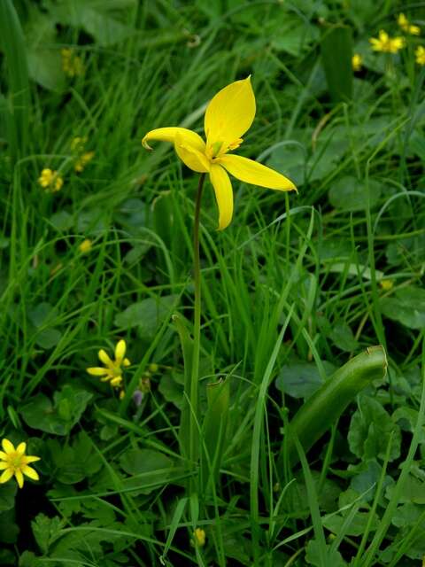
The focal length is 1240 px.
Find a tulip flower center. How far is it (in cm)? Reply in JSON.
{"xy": [220, 150], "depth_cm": 76.1}
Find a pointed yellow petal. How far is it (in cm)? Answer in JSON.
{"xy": [256, 173], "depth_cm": 76.2}
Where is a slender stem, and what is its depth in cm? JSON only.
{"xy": [195, 330], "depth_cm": 81.7}
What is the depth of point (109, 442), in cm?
96.2
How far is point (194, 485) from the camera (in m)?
0.88
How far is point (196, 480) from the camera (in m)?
0.88
